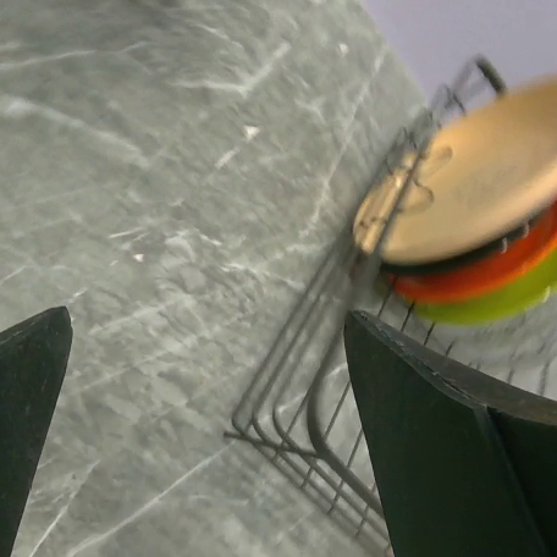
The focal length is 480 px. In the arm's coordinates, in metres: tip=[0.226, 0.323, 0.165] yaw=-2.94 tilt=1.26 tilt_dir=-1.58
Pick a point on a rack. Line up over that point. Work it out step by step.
Rack: at (294, 413)
Where the gripper would land: (68, 367)
Error right in the picture ≈ 0.172 m
Error up in the picture ≈ -0.024 m
Picture right, in the arm's axes = (cos(yaw), sin(yaw)) = (cos(-2.94), sin(-2.94)) = (-0.980, -0.200)
Picture up, in the arm's axes = (-sin(yaw), cos(yaw)) = (0.200, -0.980)
Move = error right × picture right + error up × picture up = 0.172 × (-0.980, -0.200) + (-0.024) × (0.200, -0.980) = (-0.173, -0.011) m
Target = tip + move = (0.226, 0.323) + (-0.173, -0.011) = (0.053, 0.312) m
Length of the move = √((-0.173)² + (-0.011)²) = 0.173 m
Lined up to begin with (within 0.02 m)? 0.173 ≥ 0.02, so no
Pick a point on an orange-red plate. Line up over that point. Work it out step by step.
Orange-red plate: at (472, 281)
Where the gripper would land: (68, 367)
Error right in the picture ≈ 0.264 m
Error up in the picture ≈ 0.069 m
Picture right, in the arm's axes = (cos(yaw), sin(yaw)) = (cos(-2.94), sin(-2.94)) = (-0.980, -0.200)
Picture up, in the arm's axes = (-sin(yaw), cos(yaw)) = (0.200, -0.980)
Move = error right × picture right + error up × picture up = 0.264 × (-0.980, -0.200) + 0.069 × (0.200, -0.980) = (-0.245, -0.120) m
Target = tip + move = (0.226, 0.323) + (-0.245, -0.120) = (-0.019, 0.203) m
Length of the move = √((-0.245)² + (-0.120)²) = 0.273 m
Lined up to begin with (within 0.02 m)? 0.273 ≥ 0.02, so no
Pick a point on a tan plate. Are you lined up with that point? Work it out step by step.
Tan plate: at (498, 163)
Where the gripper would land: (68, 367)
Error right in the picture ≈ 0.268 m
Error up in the picture ≈ 0.153 m
Picture right, in the arm's axes = (cos(yaw), sin(yaw)) = (cos(-2.94), sin(-2.94)) = (-0.980, -0.200)
Picture up, in the arm's axes = (-sin(yaw), cos(yaw)) = (0.200, -0.980)
Move = error right × picture right + error up × picture up = 0.268 × (-0.980, -0.200) + 0.153 × (0.200, -0.980) = (-0.232, -0.204) m
Target = tip + move = (0.226, 0.323) + (-0.232, -0.204) = (-0.006, 0.119) m
Length of the move = √((-0.232)² + (-0.204)²) = 0.309 m
Lined up (within 0.02 m)? 0.309 ≥ 0.02, so no
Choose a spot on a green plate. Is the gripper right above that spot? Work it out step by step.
Green plate: at (525, 293)
Where the gripper would land: (68, 367)
Error right in the picture ≈ 0.296 m
Error up in the picture ≈ 0.059 m
Picture right, in the arm's axes = (cos(yaw), sin(yaw)) = (cos(-2.94), sin(-2.94)) = (-0.980, -0.200)
Picture up, in the arm's axes = (-sin(yaw), cos(yaw)) = (0.200, -0.980)
Move = error right × picture right + error up × picture up = 0.296 × (-0.980, -0.200) + 0.059 × (0.200, -0.980) = (-0.278, -0.117) m
Target = tip + move = (0.226, 0.323) + (-0.278, -0.117) = (-0.052, 0.206) m
Length of the move = √((-0.278)² + (-0.117)²) = 0.302 m
Lined up (within 0.02 m)? 0.302 ≥ 0.02, so no
